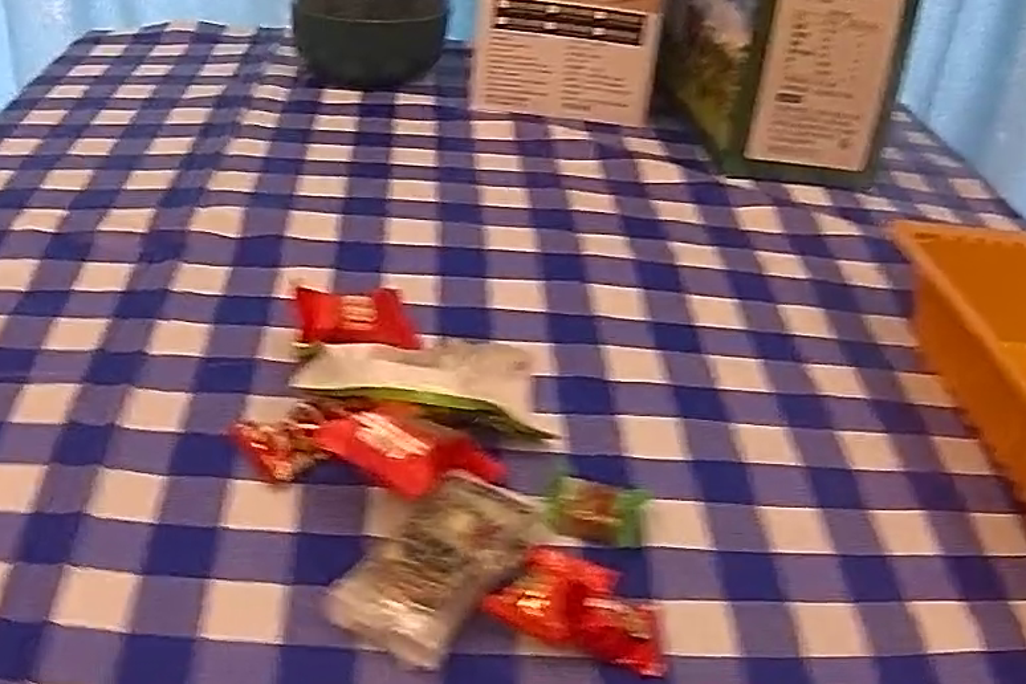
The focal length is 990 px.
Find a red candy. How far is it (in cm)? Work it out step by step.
Location: (374, 316)
Edges: (298, 317), (407, 318)
Span in pixels = √((407 - 298)² + (318 - 317)²) = 109 px
Physical span ≈ 5.2 cm
Distance = focal length × physical span / span in pixels = 990 × 5.2 / 109 = 47.2 cm
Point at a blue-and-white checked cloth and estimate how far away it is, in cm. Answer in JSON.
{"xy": [5, 518], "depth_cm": 36.9}
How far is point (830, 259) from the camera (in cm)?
57.1
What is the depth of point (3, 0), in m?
1.036
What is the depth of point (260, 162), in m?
0.598
